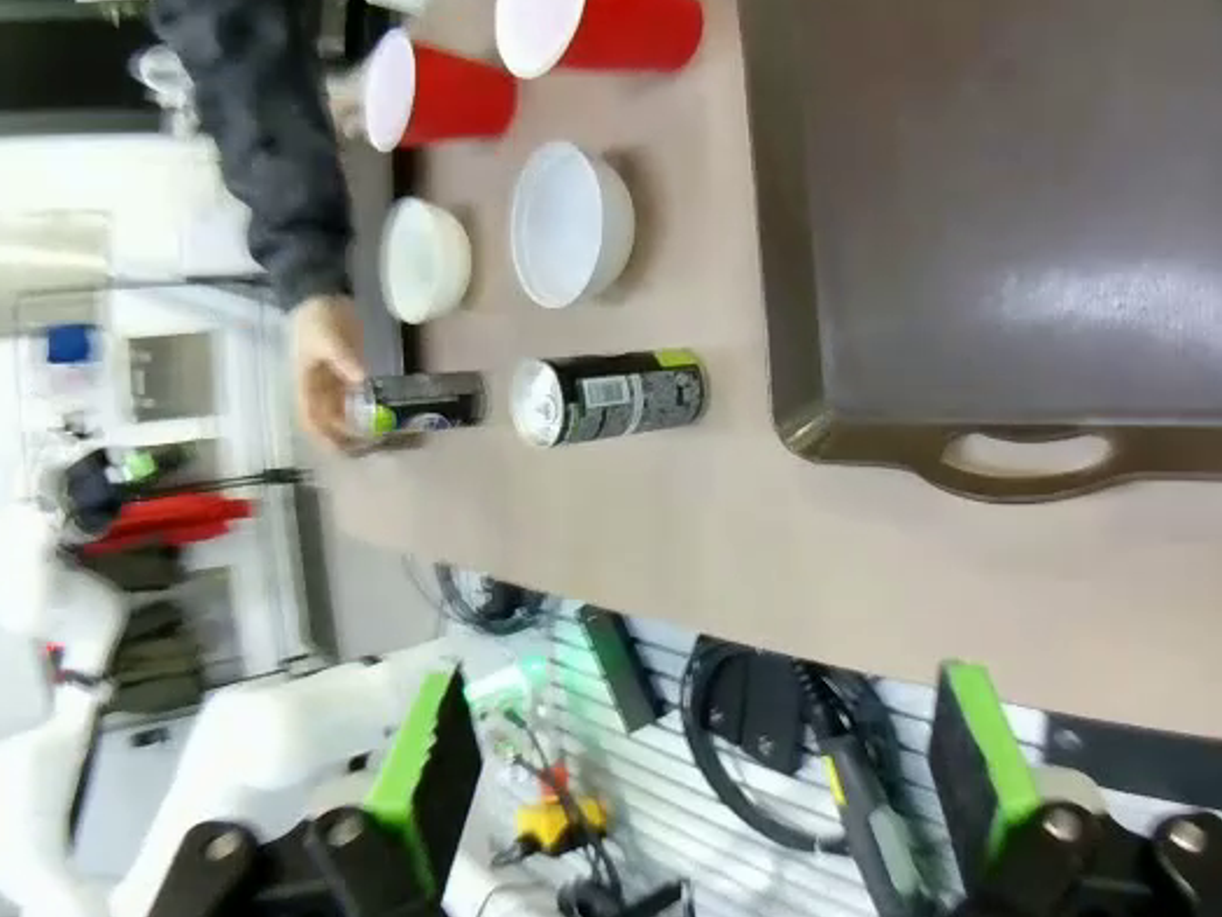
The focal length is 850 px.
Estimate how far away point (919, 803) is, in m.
0.621
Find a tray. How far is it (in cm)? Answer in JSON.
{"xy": [1031, 222], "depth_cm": 36.3}
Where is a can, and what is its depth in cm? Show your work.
Position in the image: (626, 395)
Endpoints: (511, 405), (704, 391)
Apparent span = sqrt((704 - 511)**2 + (405 - 391)**2) = 194 px
Real span ~ 12.2 cm
Depth = focal length * real span / apparent span = 850 * 12.2 / 194 = 53.5 cm
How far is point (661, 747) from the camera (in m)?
0.855
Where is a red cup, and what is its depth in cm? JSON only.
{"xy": [574, 5], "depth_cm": 46.0}
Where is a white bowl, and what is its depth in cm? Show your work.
Position in the image: (549, 227)
Endpoints: (572, 145), (572, 302)
Apparent span = 302 - 145 = 157 px
Real span ~ 11.3 cm
Depth = focal length * real span / apparent span = 850 * 11.3 / 157 = 61.2 cm
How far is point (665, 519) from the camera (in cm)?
58.4
